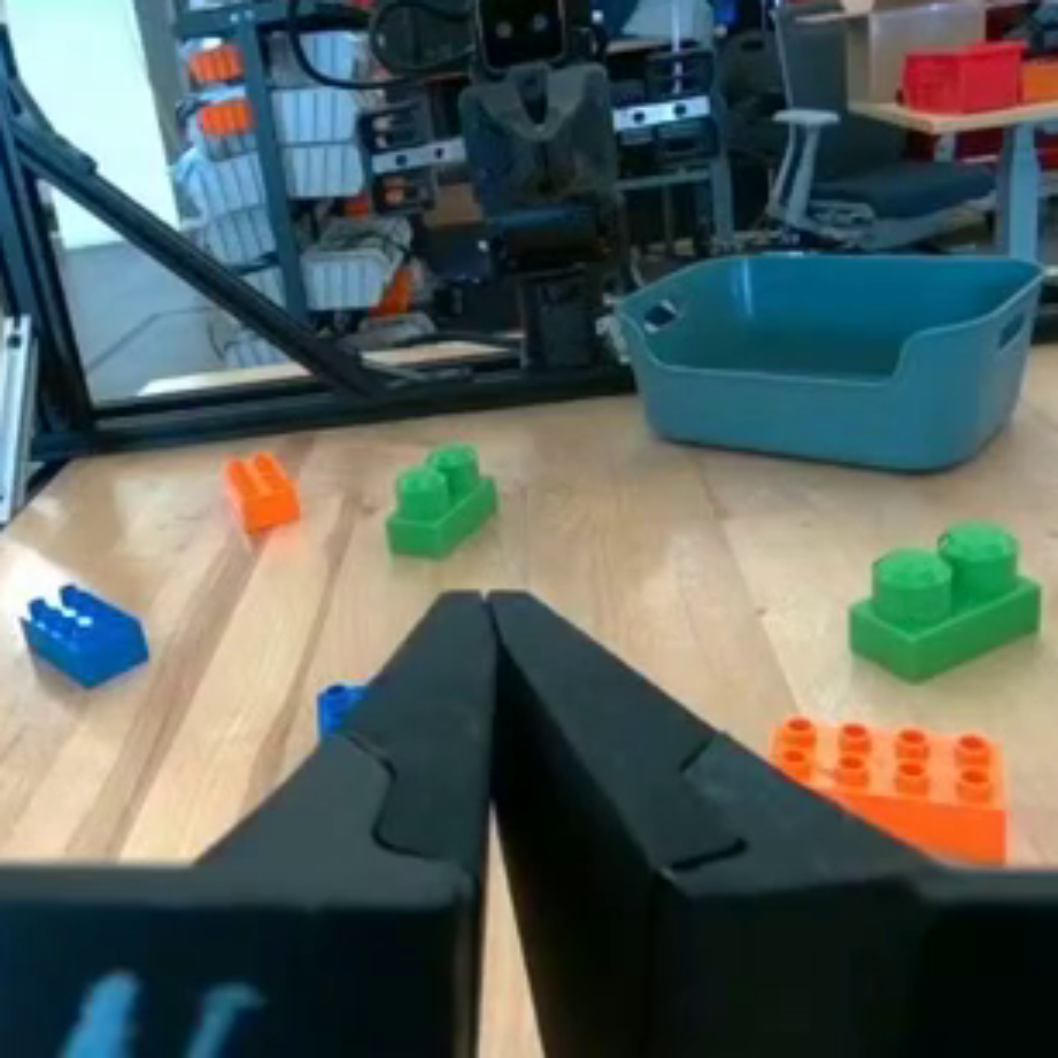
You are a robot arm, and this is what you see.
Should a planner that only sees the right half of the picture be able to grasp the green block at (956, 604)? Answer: Yes
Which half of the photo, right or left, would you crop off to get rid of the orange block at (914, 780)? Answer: Right
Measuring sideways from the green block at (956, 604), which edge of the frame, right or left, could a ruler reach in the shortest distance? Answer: Right
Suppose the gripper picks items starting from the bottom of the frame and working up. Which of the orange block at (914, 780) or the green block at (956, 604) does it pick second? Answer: The green block
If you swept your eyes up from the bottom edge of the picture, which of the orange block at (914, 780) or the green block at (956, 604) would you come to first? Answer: The orange block
